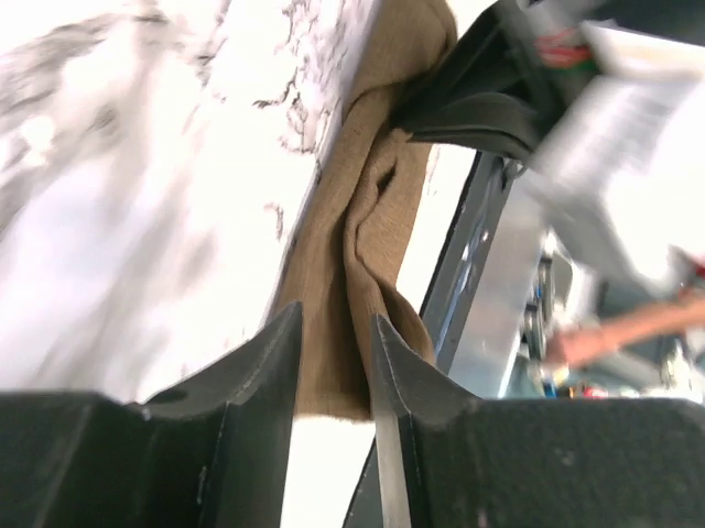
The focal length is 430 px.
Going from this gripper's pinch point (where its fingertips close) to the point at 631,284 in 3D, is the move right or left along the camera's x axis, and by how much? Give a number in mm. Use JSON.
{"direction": "right", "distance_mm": 79}

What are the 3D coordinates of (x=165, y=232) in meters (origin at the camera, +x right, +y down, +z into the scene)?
(-0.065, -0.013, 0.148)

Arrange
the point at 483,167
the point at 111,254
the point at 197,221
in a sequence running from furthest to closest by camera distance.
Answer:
the point at 483,167
the point at 197,221
the point at 111,254

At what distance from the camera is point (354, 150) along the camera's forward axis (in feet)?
0.725

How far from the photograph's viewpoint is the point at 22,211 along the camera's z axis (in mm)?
111

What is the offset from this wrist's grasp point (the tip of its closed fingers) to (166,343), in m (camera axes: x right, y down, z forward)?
(-0.063, 0.009, 0.008)

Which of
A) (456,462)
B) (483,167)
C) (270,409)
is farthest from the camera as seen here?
(483,167)

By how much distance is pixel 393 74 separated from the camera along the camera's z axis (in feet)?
0.750

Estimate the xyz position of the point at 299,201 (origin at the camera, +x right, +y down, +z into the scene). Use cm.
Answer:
(-2.7, -3.2, 20.6)

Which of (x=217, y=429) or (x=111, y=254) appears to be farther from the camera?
(x=111, y=254)

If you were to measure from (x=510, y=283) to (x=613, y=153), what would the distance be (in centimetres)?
60.6

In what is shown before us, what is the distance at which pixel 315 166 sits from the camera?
210mm

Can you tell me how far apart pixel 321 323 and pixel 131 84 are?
0.131 metres

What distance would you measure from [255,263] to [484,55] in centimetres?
14.6

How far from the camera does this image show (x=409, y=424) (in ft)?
0.203

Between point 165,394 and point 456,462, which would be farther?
point 165,394

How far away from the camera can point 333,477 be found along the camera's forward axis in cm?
29.6

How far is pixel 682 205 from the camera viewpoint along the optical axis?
0.315ft

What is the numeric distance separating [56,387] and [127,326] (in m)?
0.026

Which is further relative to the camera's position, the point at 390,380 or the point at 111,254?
the point at 111,254

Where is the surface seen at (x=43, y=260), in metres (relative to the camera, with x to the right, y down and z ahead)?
(-0.086, -0.002, 0.117)

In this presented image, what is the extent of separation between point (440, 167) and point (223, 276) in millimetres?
228

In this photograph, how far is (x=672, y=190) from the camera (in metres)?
0.096

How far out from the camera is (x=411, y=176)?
0.870 ft

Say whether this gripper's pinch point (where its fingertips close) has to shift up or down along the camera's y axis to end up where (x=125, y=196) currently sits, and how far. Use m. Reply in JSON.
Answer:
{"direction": "up", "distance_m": 0.041}

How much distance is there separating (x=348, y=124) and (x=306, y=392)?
135 millimetres

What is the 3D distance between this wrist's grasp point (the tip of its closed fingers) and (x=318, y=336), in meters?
0.069
